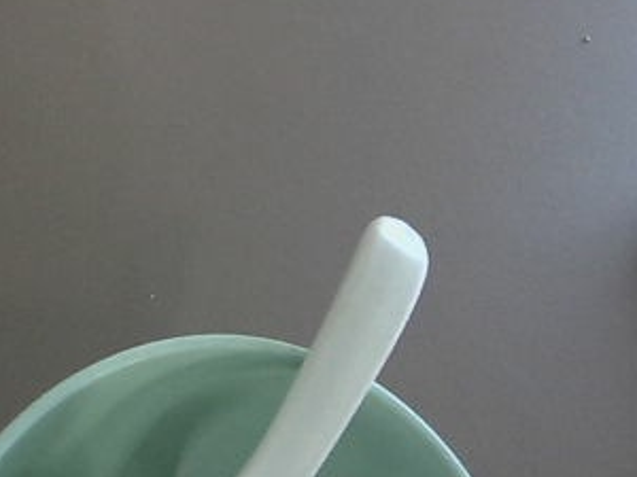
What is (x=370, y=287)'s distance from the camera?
222 mm

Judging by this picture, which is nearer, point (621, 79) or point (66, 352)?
point (66, 352)

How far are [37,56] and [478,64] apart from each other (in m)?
0.156

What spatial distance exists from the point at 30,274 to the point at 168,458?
0.204 ft

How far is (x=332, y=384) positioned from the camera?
0.219m

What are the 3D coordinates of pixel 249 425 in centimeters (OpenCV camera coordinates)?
(-1.7, 4.6, 24.4)

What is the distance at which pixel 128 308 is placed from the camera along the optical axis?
27.0cm

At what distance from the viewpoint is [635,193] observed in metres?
0.364

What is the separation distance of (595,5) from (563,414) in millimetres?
162

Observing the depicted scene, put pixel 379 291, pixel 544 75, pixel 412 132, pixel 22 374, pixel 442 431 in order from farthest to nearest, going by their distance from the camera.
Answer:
pixel 544 75 → pixel 412 132 → pixel 442 431 → pixel 22 374 → pixel 379 291

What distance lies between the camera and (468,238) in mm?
326

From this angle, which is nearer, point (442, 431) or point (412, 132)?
point (442, 431)

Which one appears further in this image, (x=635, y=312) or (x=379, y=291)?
(x=635, y=312)

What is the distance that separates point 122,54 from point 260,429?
4.85 inches

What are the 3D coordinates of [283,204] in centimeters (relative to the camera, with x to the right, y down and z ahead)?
(-1.1, -1.0, 30.2)

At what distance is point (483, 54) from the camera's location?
0.355 metres

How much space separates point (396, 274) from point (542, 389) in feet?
0.381

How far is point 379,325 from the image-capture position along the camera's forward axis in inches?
8.72

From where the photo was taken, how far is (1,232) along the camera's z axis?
26.1 centimetres

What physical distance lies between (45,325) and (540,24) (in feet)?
0.712

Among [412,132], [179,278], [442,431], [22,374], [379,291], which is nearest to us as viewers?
[379,291]

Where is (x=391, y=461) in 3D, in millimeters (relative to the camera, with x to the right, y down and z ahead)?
(17, 52, 238)

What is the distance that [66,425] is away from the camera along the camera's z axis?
20.7cm
